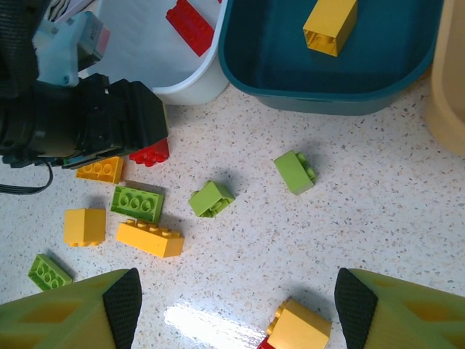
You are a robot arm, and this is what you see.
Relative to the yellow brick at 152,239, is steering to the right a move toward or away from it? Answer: away from
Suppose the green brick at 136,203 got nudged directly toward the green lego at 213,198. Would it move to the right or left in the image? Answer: right
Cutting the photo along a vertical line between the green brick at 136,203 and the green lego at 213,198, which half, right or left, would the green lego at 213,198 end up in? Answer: right
